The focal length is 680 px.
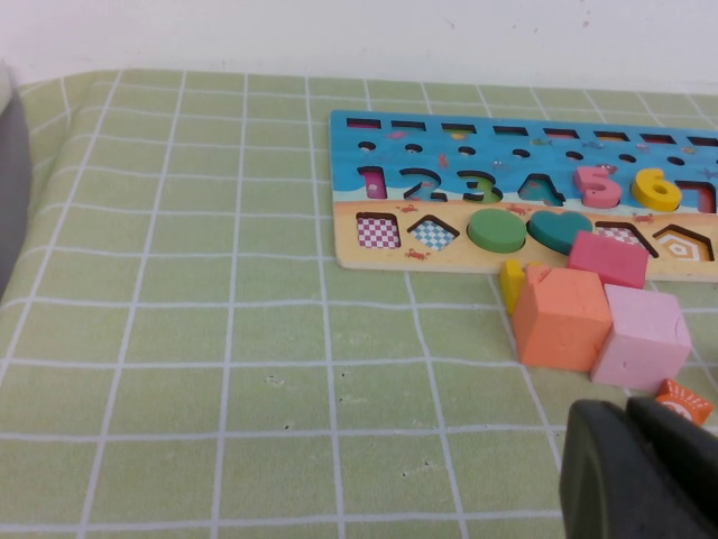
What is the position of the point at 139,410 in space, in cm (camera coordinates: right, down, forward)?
(-8.6, 5.2, 26.6)

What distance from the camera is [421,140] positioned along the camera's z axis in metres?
0.449

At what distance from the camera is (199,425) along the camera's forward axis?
26.3cm

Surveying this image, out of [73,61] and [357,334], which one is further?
[73,61]

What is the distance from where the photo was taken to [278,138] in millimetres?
442

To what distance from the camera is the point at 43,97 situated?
1.672 feet

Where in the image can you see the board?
[450,140]

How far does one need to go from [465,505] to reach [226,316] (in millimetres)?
134

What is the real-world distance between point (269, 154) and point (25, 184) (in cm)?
19.9

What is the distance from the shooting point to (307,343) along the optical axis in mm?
302

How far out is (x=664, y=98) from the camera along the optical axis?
1.829ft

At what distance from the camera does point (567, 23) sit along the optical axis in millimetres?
535

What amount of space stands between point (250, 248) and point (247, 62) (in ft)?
0.747

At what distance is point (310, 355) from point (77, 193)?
0.171 m

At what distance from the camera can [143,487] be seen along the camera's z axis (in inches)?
9.48

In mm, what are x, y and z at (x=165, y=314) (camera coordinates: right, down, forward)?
(-88, 17, 307)

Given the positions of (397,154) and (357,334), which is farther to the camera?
(397,154)

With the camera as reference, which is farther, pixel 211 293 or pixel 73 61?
pixel 73 61
